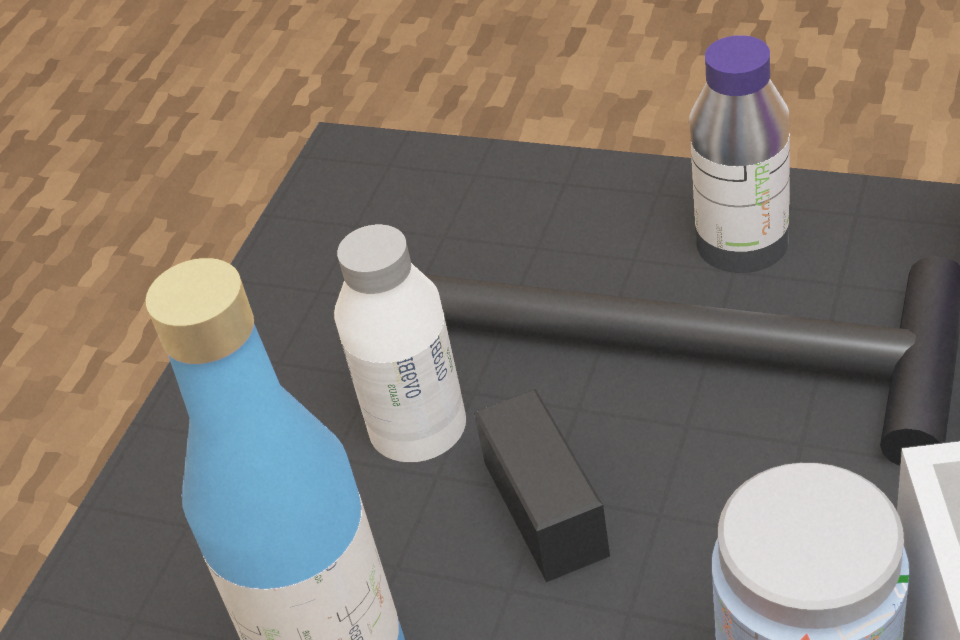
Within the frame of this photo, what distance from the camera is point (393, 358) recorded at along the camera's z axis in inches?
26.14

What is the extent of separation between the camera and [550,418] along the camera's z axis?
2.192 ft

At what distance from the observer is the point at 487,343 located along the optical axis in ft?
2.499

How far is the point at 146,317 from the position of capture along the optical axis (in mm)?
2047

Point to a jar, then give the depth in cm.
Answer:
(809,558), 49.8 cm

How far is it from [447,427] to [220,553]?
0.664ft

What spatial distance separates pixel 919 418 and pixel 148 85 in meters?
1.974

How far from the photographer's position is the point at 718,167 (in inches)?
28.63

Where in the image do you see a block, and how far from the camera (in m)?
(542,485), 0.642 m

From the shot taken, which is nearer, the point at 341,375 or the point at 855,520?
the point at 855,520

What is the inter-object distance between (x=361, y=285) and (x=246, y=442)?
16.2cm

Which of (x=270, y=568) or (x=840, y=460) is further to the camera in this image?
(x=840, y=460)

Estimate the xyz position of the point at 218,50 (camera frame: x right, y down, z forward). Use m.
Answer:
(-0.429, -0.442, 2.486)

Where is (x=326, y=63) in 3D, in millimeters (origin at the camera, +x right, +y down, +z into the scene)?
(-245, -409, 2415)

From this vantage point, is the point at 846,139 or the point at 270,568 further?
the point at 846,139

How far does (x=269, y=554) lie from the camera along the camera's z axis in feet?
1.691

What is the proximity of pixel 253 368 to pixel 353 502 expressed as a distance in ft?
0.255

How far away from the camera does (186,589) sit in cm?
67.9

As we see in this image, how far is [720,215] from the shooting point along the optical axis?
74.9 centimetres
